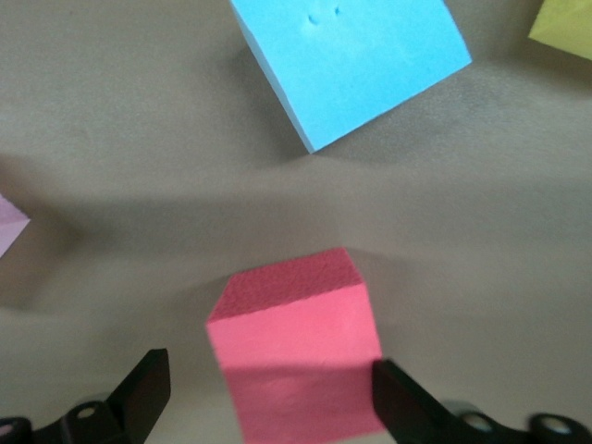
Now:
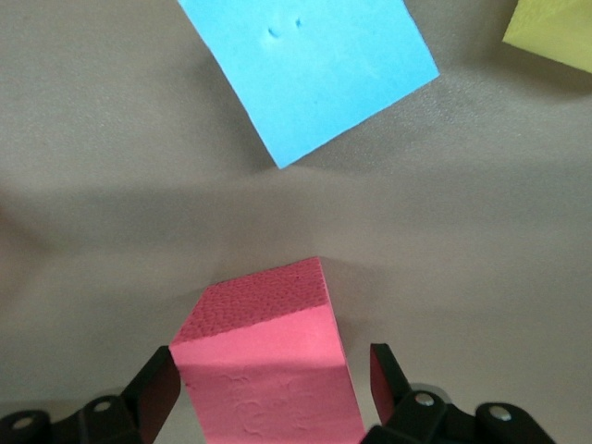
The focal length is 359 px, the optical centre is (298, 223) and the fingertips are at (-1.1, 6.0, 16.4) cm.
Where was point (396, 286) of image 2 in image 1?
[419, 278]
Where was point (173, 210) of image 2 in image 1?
[202, 198]
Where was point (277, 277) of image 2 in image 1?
[304, 265]
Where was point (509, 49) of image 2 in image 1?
[534, 45]
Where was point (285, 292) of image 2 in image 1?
[316, 276]
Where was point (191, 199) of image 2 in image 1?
[220, 187]
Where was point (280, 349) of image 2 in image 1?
[315, 328]
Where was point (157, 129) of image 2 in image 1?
[190, 118]
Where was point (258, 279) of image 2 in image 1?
[285, 267]
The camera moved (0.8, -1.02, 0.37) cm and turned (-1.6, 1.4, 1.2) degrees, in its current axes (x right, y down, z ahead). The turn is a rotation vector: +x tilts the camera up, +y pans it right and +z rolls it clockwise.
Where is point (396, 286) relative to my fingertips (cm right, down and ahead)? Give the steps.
In image 1: (419, 278)
Lens distortion: small
Without the rotation = (419, 278) rotated by (1.6, -1.4, -1.2) degrees = (410, 265)
Disparity in y = 265 - 286 = -21 px
Pixels from centre = 265 - 223 = 42 px
Depth = (focal length * move down - pixels from centre * move ahead) / disparity = (359 * (-1.02) - 42 * 0.37) / (-21) = (-366.18 - 15.54) / (-21) = -381.72 / (-21) = 18.2 cm
Right of the camera = (x - centre x) * depth / focal length = (396 - 298) * 18.2 / 359 = 5.0 cm
Down from the camera = (y - centre y) * depth / focal length = (286 - 223) * 18.2 / 359 = 3.2 cm
Offset = (right, down, depth) - fingertips = (5.0, 3.2, 18.2) - (-1.1, 6.0, 16.4) = (6.1, -2.8, 1.8) cm
Would the fingertips close on that exact spot? no
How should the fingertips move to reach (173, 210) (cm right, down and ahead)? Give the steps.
In image 1: (202, 198)
Lens distortion: small
Without the rotation = (202, 198) rotated by (1.6, -1.4, -1.2) degrees = (192, 190)
Disparity in y = 190 - 210 = -20 px
Pixels from centre = 190 - 223 = -33 px
Depth = (focal length * move down - pixels from centre * move ahead) / disparity = (359 * (-1.02) - (-33) * 0.37) / (-20) = (-366.18 - (-12.21)) / (-20) = -353.97 / (-20) = 17.7 cm
Right of the camera = (x - centre x) * depth / focal length = (173 - 298) * 17.7 / 359 = -6.2 cm
Down from the camera = (y - centre y) * depth / focal length = (210 - 223) * 17.7 / 359 = -0.6 cm
Offset = (right, down, depth) - fingertips = (-6.2, -0.6, 17.7) - (-1.1, 6.0, 16.4) = (-5.1, -6.6, 1.3) cm
Would the fingertips close on that exact spot? no
